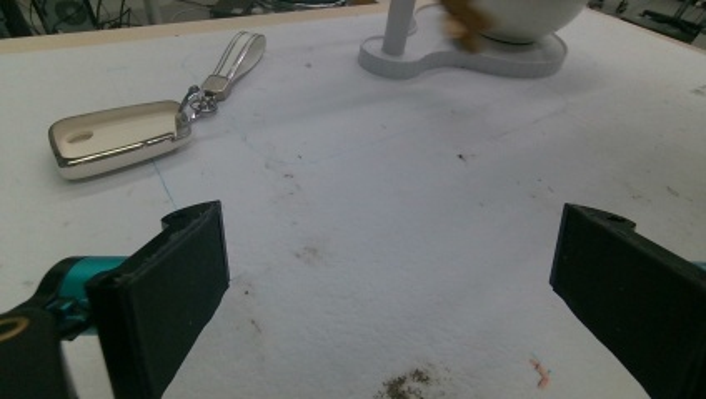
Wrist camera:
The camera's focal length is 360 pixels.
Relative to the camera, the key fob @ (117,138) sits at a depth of 19.4 cm.
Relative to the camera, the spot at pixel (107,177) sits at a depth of 18.7 cm.
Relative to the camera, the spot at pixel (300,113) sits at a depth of 25.3 cm.
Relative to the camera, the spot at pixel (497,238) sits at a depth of 19.2 cm.
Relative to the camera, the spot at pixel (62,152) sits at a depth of 17.7 cm.
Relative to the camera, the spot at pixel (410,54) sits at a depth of 32.1 cm.
